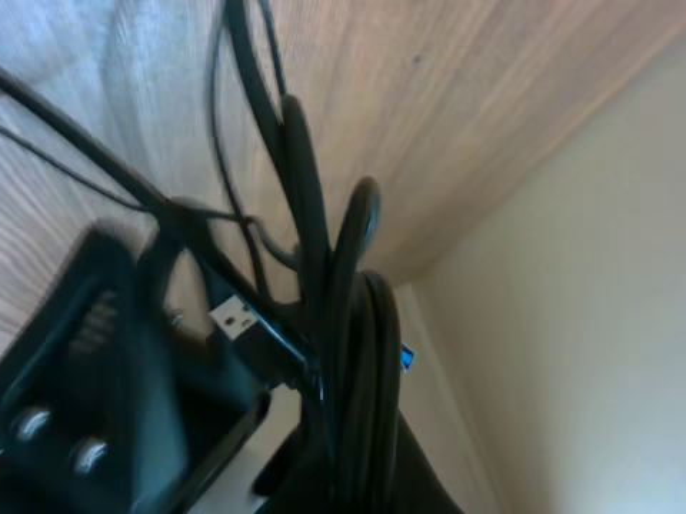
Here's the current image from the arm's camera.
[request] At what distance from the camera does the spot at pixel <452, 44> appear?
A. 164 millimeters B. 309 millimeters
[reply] B. 309 millimeters
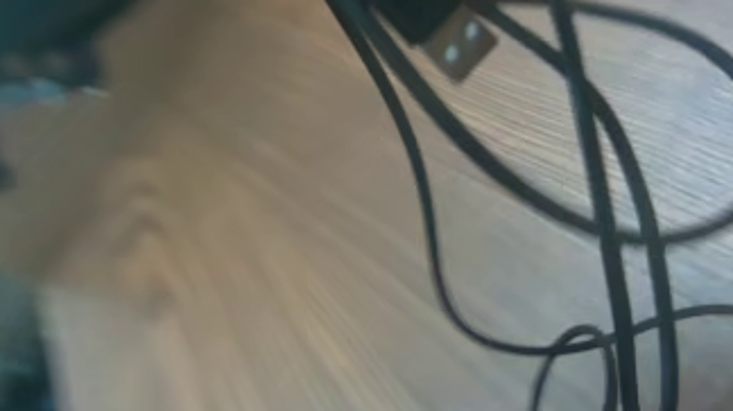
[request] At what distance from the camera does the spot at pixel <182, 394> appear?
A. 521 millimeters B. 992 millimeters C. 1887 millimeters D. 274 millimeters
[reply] A. 521 millimeters
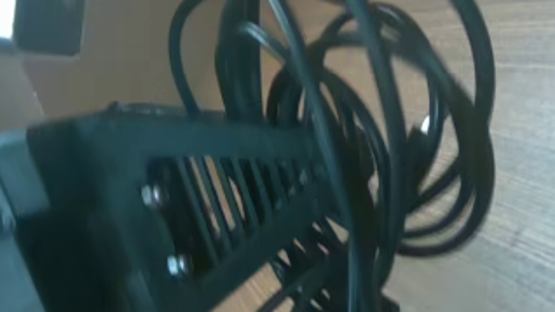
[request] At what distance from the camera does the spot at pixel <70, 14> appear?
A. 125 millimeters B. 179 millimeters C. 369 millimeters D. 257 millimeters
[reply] B. 179 millimeters
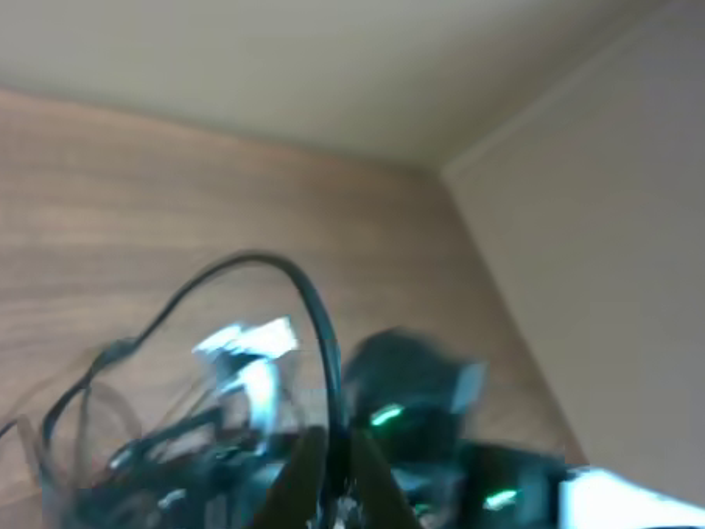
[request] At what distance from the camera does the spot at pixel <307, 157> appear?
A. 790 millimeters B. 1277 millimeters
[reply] A. 790 millimeters
